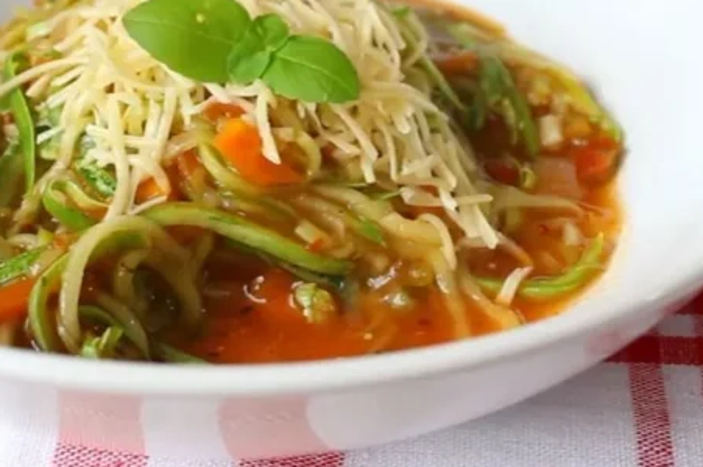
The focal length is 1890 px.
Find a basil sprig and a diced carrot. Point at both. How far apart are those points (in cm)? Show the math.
Basil sprig: pixel (240, 47), depth ~ 37.6 cm
Diced carrot: pixel (251, 154), depth ~ 37.0 cm
Gap in the image plane ~ 2.1 cm
Depth gap = 37.6 - 37.0 = 0.6 cm
Distance = sqrt(gap in the image plane**2 + depth gap**2) = sqrt(2.1**2 + 0.6**2) = 2.2 cm
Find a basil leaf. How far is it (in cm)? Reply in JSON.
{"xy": [189, 33], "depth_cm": 37.5}
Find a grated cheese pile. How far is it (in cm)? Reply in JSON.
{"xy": [166, 103], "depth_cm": 37.7}
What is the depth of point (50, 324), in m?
0.348
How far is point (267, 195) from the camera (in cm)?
37.6
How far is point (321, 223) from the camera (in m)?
0.375
